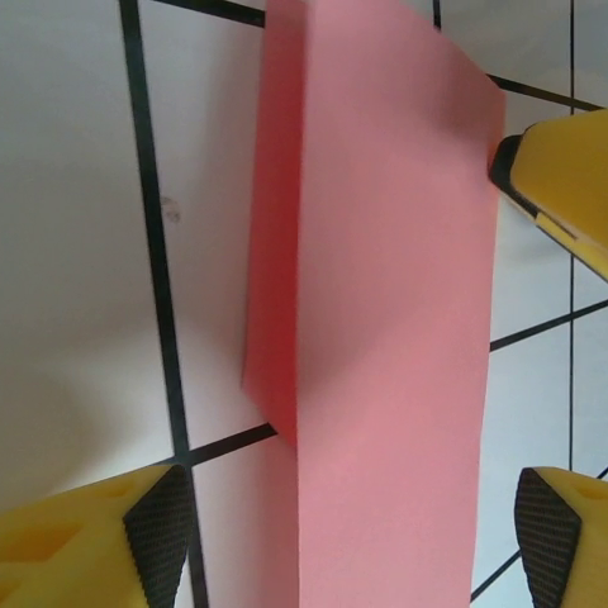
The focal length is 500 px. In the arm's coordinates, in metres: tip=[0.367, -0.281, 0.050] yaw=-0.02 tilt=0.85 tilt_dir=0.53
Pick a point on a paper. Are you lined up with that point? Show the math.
Paper: at (380, 120)
Spot straight below the gripper: (238, 439)
Gap right in the picture ≈ 0.042 m
Gap up in the picture ≈ 0.084 m
Picture right, in the arm's axes = (cos(yaw), sin(yaw)) = (cos(-0.02), sin(-0.02)) = (1.000, -0.020)
Picture up, in the arm's axes = (-sin(yaw), cos(yaw)) = (0.020, 1.000)
Move = gap right × picture right + gap up × picture up = 0.042 × (1.000, -0.020) + 0.084 × (0.020, 1.000) = (0.044, 0.083) m
New position = tip + move = (0.367, -0.281) + (0.044, 0.083) = (0.411, -0.198) m
Length of the move = √(0.044² + 0.083²) = 0.094 m
Lined up (within 0.02 m)? 0.094 ≥ 0.02, so no
